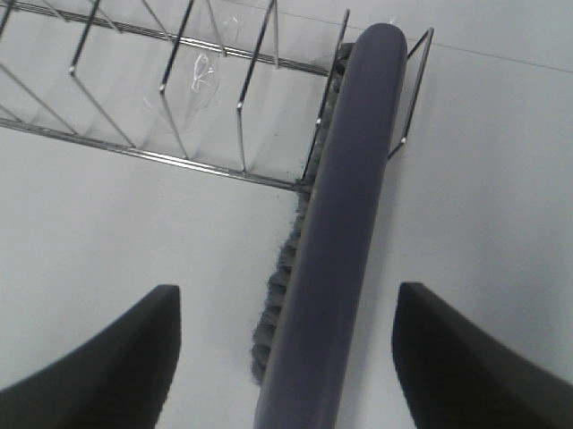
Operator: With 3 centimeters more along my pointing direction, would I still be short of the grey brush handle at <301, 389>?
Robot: Yes
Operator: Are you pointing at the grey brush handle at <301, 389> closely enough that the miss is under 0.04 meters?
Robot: No
